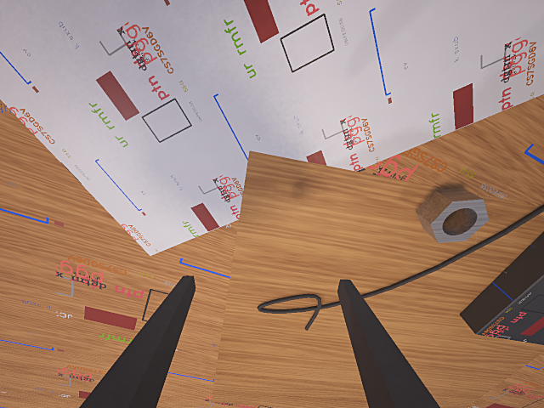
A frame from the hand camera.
The camera sees the nut seen at (458, 220) at a depth of 15.5 cm.
Taken left-right from the claw, the nut seen at (458, 220) is located 13.2 cm to the right.
Pixel (24, 405) is located 44.9 cm from the end effector's fingertips.
The lateral shift required before the jaws line up with pixel (276, 47) is 0.4 cm to the right.
For the TCP to aim directly at pixel (201, 111), the required in-plane correction is 3.8 cm to the left and 6.6 cm up.
In the gripper's forward direction, the gap from the tips to pixel (201, 111) measures 6.4 cm.
